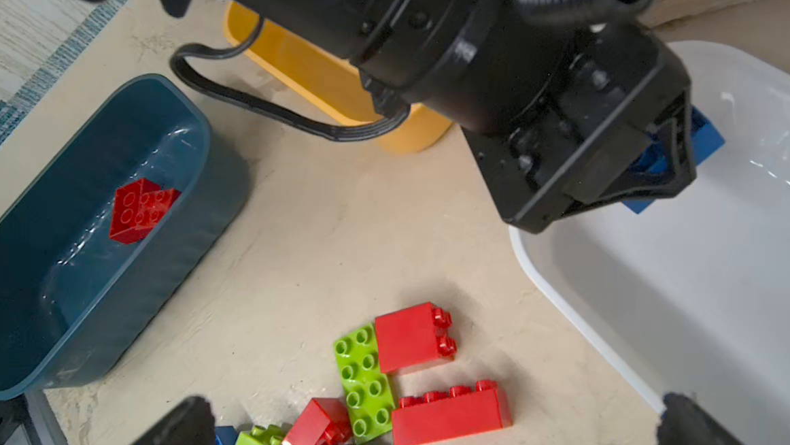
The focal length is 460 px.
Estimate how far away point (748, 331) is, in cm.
25.8
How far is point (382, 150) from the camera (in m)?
0.39
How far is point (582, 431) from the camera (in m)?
0.27
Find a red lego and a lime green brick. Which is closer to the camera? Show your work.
Red lego: at (441, 416), depth ≈ 26.7 cm
Lime green brick: at (369, 396), depth ≈ 30.3 cm
Comparison: 26.7 < 30.3
Closer to the camera: red lego
